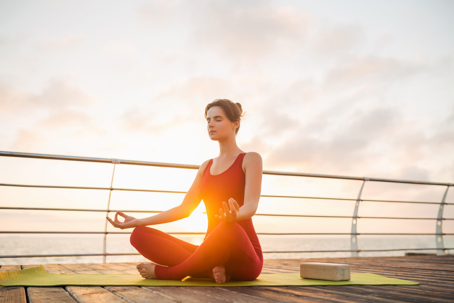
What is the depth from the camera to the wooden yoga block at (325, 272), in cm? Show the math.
Opposite edges: (299, 270), (350, 272)
True span across the line of sight ≈ 28.8 cm
Span in pixels = √((350 − 299)² + (272 − 270)²) = 51 px
Focal length ≈ 310 px
Depth = focal length × true span ÷ span in pixels = 310 × 28.8 ÷ 51 = 175.1 cm
